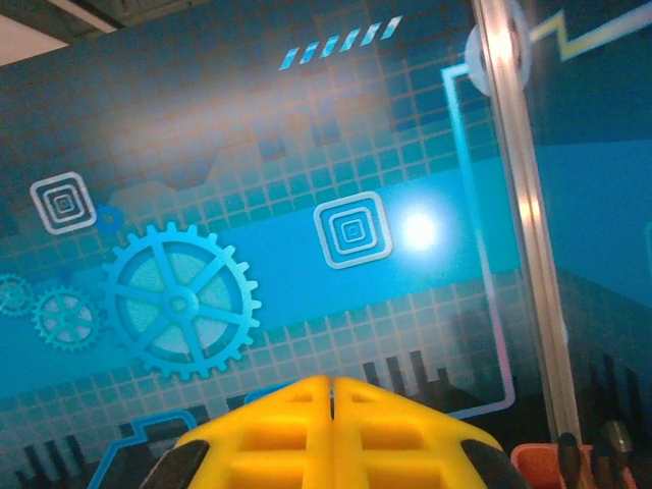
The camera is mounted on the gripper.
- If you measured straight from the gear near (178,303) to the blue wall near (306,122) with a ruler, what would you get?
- 377 millimetres or so.
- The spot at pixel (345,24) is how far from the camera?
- The spot at pixel (345,24) sits about 594 millimetres away.
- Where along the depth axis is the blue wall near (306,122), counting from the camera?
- 627 millimetres from the camera.
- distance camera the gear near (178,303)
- Estimated at 697 millimetres.
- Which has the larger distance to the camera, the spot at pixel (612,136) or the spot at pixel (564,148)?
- The spot at pixel (564,148) lies farther out.
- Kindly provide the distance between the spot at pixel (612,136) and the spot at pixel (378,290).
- Looks like 394 millimetres.
